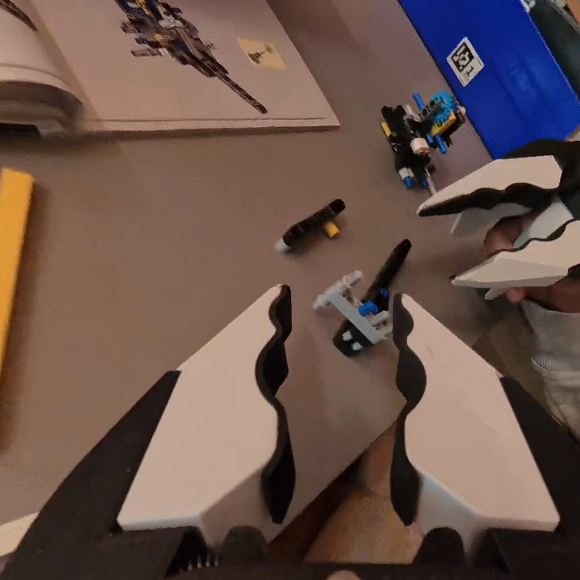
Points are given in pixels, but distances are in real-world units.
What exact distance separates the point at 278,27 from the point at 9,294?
10.90 inches

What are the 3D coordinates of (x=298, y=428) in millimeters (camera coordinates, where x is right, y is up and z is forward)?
(5, -67, 180)

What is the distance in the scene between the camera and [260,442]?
75 mm

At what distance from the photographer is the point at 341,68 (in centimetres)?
35.1

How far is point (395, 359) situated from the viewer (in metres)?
0.233

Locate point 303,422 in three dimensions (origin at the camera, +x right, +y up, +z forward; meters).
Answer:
(0.008, -0.065, 0.183)

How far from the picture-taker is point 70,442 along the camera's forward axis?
0.139 metres

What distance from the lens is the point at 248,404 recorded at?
0.279 ft

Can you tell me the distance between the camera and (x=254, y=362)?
0.098 meters

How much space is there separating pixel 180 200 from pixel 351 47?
272 mm

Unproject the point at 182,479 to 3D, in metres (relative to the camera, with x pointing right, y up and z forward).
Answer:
(-0.019, -0.034, 0.069)

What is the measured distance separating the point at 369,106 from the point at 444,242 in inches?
5.41

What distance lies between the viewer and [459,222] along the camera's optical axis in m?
0.246

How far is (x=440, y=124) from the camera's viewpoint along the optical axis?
1.013 feet

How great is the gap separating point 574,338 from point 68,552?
34.7 centimetres

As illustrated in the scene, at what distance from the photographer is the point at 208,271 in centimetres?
19.6
